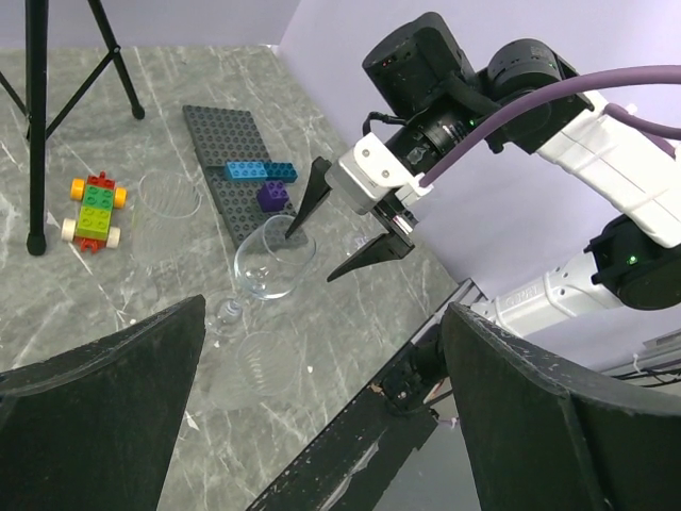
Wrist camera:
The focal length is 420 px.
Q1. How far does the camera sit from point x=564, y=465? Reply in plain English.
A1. I'd estimate 0.067m.

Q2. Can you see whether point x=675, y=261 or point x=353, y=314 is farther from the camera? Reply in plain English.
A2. I think point x=353, y=314.

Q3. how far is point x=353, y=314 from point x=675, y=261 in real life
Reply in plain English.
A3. They're about 0.432m apart.

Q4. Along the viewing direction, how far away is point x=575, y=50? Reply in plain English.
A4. 0.655m.

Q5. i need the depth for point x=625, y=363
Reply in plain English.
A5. I'd estimate 0.771m.

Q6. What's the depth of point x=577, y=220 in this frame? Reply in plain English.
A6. It's about 0.745m away.

